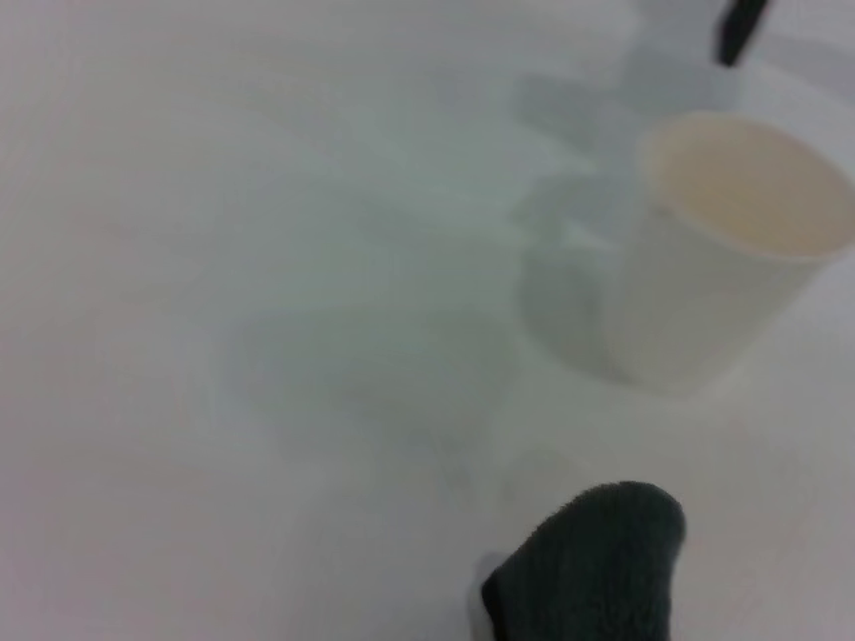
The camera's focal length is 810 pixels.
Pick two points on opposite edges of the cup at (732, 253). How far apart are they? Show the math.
True size ≈ 8.8 cm
Opposite edges: (700, 383), (765, 125)
Size in pixels = √((765 - 700)² + (383 - 125)²) = 266 px
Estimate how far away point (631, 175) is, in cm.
38.1
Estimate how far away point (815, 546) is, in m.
0.262
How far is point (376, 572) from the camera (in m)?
0.233
